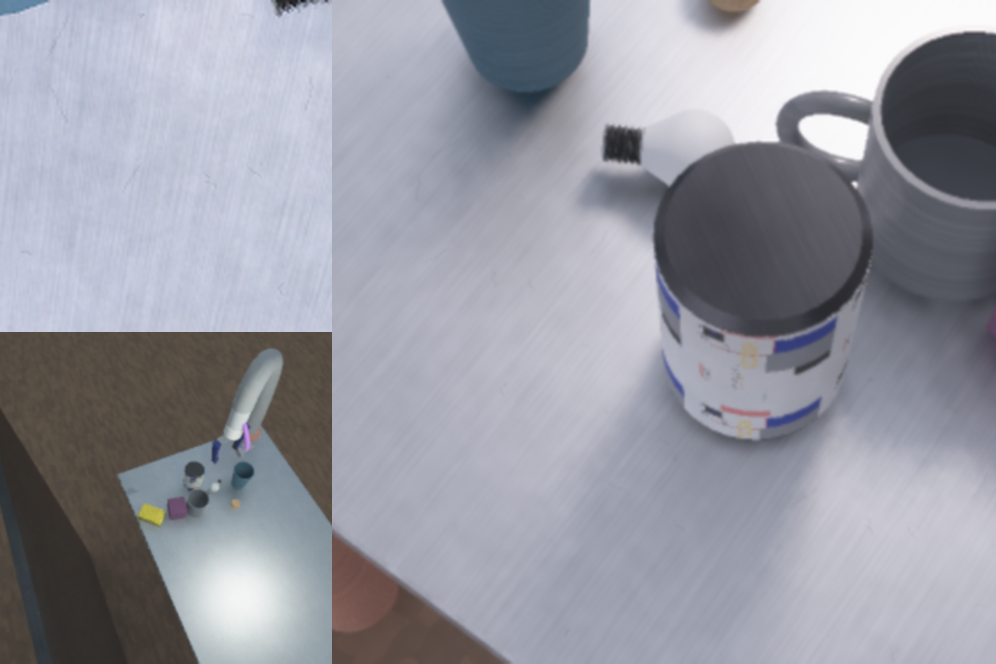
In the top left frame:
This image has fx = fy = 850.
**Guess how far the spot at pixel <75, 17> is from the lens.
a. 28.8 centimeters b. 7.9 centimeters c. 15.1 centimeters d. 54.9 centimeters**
a. 28.8 centimeters

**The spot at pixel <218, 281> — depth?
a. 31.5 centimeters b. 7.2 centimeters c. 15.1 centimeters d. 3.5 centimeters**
a. 31.5 centimeters

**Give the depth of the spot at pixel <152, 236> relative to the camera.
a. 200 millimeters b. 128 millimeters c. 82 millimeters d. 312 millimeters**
d. 312 millimeters

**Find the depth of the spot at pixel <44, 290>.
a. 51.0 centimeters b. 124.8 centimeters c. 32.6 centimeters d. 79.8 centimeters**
c. 32.6 centimeters

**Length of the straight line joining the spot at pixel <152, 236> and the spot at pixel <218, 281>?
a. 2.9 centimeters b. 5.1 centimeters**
a. 2.9 centimeters

